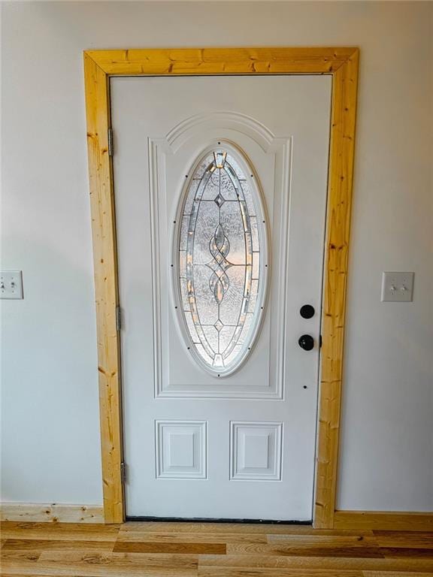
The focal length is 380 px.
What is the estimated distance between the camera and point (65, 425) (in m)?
1.71

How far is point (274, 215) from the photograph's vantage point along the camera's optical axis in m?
1.54

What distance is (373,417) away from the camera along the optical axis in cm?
165

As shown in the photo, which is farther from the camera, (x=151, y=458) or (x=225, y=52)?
(x=151, y=458)

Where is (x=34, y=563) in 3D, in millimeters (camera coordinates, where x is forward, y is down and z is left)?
(1566, 1145, 757)

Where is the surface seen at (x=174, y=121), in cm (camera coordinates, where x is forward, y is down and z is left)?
(149, -66, 17)

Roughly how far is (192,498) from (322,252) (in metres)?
1.26

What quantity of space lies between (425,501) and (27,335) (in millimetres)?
1930

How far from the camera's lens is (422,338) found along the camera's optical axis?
1592mm

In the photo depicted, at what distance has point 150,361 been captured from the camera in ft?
5.42

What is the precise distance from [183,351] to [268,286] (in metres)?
0.47

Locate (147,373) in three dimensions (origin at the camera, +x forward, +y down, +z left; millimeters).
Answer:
(1660, 372, 303)

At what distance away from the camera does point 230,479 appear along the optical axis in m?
1.73

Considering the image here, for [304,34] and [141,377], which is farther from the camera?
[141,377]

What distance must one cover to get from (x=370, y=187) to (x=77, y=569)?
1.95 meters

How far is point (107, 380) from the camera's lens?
5.40ft

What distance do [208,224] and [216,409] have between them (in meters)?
0.81

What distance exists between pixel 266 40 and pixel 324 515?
201cm

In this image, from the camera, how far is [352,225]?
153 cm

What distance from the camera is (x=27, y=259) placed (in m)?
1.61

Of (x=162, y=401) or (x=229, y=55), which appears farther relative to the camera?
(x=162, y=401)
